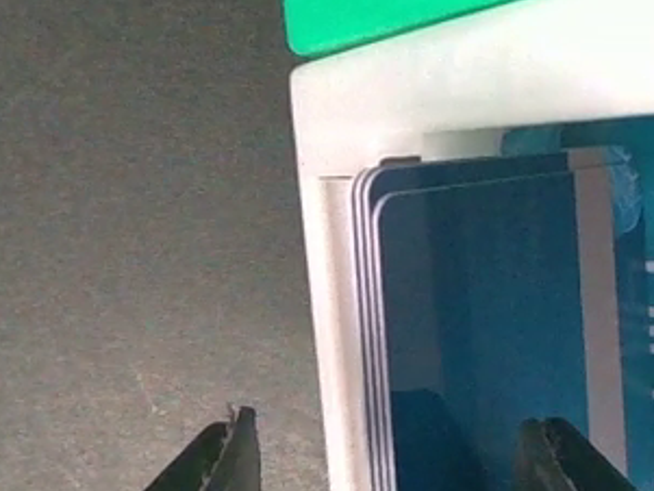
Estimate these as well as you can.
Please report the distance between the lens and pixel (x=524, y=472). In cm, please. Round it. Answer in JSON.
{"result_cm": 9}
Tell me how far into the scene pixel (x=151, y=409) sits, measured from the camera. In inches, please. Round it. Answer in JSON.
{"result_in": 6}
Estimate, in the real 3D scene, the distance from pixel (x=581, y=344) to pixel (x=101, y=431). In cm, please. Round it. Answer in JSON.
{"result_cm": 10}
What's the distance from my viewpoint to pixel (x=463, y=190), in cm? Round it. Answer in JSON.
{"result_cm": 9}
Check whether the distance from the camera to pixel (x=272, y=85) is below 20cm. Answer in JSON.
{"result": true}
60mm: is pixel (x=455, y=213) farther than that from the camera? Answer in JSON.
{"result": true}
